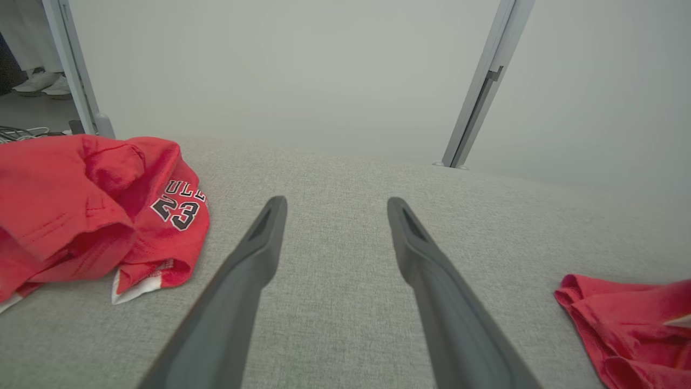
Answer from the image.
Is the gap between the camera and the point at [593, 54] smaller than 30 cm? True or false?
false

Let me know the depth of the point at [524, 45]. Measure in centimetres. Leave out the unit.
57.6

The point at [331, 343] or the point at [493, 137]: which one is farther away from the camera?
point at [493, 137]

